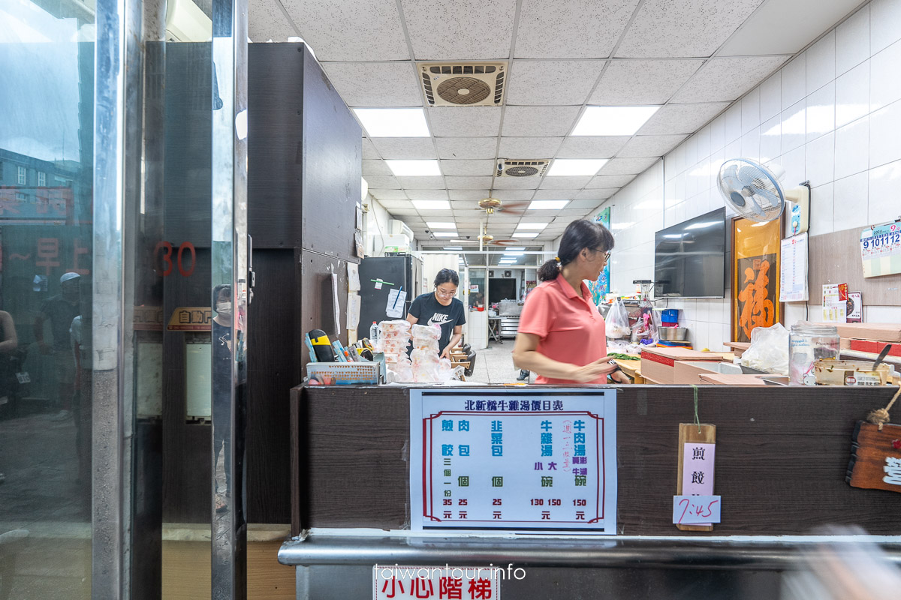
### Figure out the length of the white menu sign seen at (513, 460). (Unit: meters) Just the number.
0.58

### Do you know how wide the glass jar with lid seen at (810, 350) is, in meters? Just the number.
0.17

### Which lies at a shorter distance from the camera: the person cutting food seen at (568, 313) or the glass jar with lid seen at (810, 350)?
glass jar with lid

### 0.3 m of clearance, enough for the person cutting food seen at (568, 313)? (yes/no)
no

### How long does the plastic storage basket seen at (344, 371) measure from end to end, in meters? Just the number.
0.21

